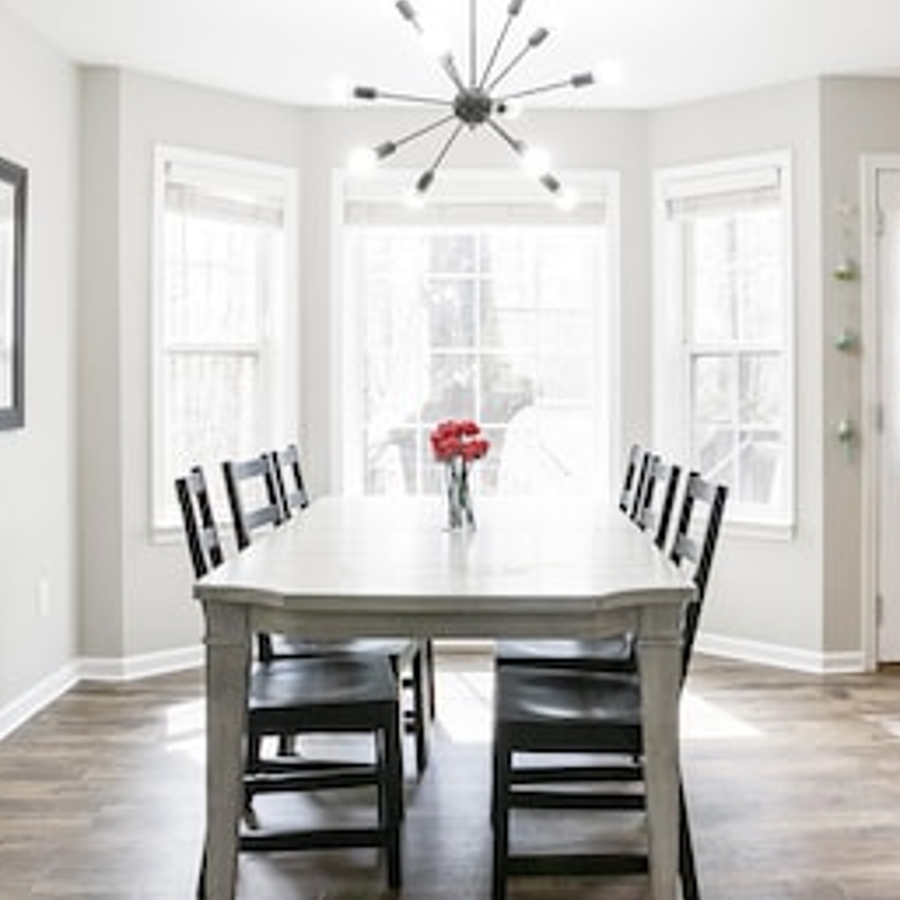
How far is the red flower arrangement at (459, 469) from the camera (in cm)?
318.4
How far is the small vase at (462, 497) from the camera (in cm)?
321.9
